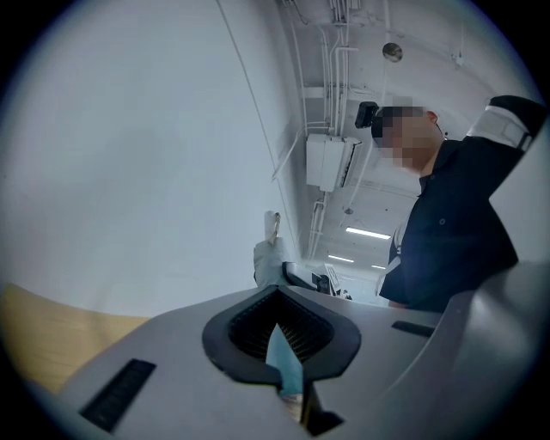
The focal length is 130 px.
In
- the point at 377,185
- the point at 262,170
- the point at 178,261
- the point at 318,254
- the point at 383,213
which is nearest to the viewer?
the point at 178,261

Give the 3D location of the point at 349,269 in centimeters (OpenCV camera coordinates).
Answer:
(421.8, 282.3, 655.6)

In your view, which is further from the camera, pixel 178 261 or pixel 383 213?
pixel 383 213

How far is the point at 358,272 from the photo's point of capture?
629.8 cm

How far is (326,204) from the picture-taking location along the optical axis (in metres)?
2.713

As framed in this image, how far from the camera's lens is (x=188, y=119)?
0.421 metres

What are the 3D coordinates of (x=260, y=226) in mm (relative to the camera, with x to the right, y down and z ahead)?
(-149, 68, 1338)

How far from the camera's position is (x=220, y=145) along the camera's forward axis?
637mm

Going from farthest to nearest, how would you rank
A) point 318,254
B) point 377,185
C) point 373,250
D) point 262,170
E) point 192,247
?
point 318,254 > point 373,250 > point 377,185 > point 262,170 > point 192,247

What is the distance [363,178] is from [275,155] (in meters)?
2.297

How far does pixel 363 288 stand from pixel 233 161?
831.6 centimetres

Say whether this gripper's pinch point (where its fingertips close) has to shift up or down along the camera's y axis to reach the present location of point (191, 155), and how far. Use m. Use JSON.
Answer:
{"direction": "up", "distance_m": 0.349}

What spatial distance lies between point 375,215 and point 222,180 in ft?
14.589

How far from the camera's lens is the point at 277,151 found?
1330mm

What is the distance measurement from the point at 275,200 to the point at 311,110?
1.502 m

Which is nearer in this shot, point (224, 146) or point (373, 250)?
point (224, 146)

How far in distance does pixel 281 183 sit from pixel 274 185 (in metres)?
0.237

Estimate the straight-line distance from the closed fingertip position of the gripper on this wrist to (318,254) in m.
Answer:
7.382

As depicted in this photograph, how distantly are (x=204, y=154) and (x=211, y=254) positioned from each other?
0.580m

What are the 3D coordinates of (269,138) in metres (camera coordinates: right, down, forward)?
(-0.055, -0.771, 1.113)

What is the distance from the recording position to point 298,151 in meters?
2.160

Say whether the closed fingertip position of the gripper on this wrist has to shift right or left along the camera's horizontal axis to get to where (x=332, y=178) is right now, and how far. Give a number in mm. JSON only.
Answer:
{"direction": "right", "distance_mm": 966}

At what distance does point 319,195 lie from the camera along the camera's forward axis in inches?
133.24

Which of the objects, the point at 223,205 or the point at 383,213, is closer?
the point at 223,205

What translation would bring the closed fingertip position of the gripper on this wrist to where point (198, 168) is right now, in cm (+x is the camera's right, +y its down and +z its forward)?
(-37.9, -30.4, 43.8)

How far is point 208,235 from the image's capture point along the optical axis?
2.301 ft

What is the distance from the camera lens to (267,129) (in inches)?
40.98
